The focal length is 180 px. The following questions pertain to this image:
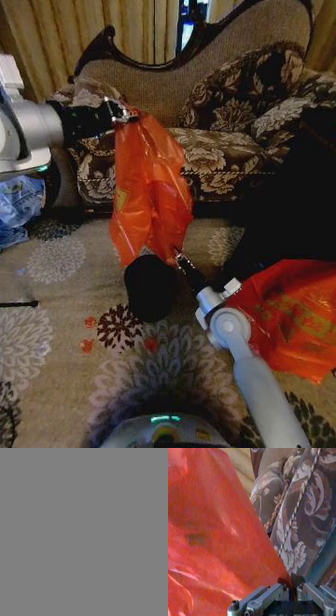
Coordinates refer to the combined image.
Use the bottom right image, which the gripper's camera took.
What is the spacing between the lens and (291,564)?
774mm

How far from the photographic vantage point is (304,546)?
28.48 inches

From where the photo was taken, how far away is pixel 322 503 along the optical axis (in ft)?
2.080

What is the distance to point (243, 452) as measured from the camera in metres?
2.335

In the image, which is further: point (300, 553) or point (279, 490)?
point (279, 490)

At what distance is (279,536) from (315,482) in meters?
0.250

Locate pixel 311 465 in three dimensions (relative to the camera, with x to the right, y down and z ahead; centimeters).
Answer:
(22.4, -18.6, 62.1)

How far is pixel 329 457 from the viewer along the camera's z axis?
575 mm

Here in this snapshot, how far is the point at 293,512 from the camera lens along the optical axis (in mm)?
711

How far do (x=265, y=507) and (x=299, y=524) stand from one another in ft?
0.832

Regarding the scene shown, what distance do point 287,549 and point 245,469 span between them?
182.1 centimetres

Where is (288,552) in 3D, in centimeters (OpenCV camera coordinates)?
(16.4, 6.8, 77.0)

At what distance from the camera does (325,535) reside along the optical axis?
673 mm

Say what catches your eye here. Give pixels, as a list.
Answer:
- garbage bag [174,526]

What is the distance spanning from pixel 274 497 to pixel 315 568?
345 millimetres

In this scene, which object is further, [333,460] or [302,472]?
[302,472]

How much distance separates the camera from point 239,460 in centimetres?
239.8
